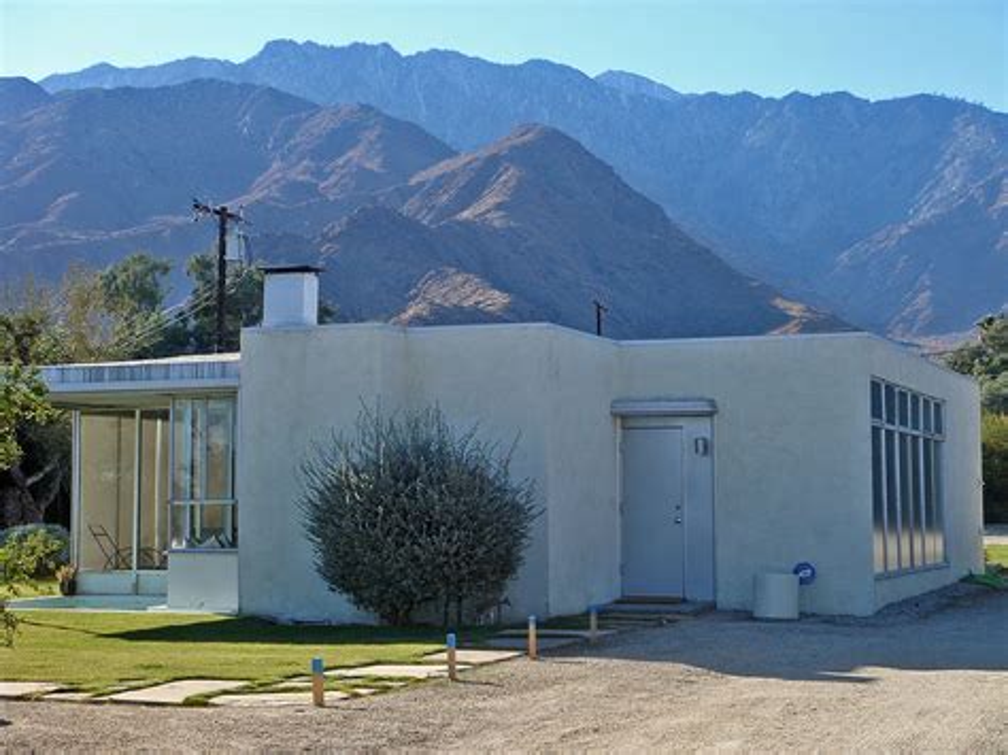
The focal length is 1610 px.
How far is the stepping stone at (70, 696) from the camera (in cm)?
1236.7
